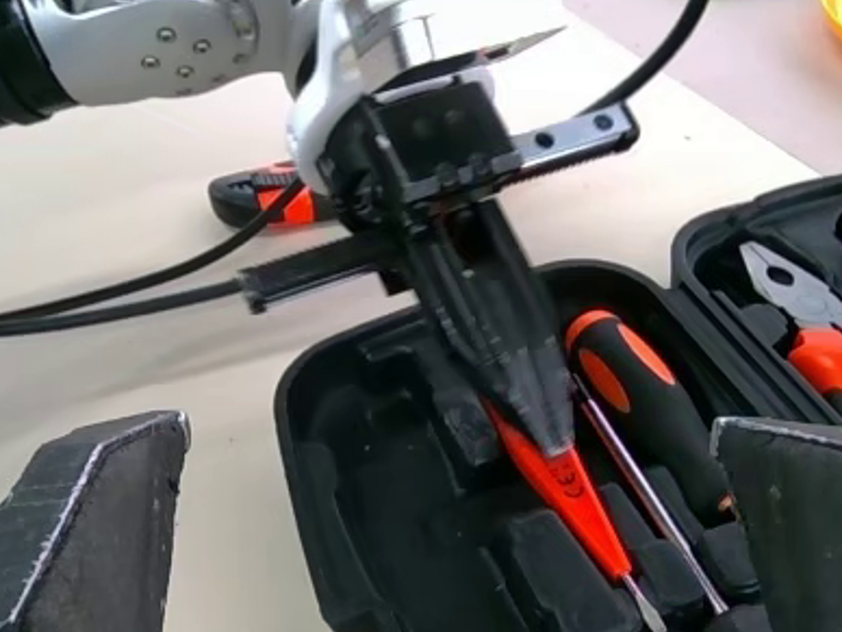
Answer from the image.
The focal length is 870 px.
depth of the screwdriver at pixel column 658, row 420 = 26.3 centimetres
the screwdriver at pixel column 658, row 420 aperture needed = 2.4 centimetres
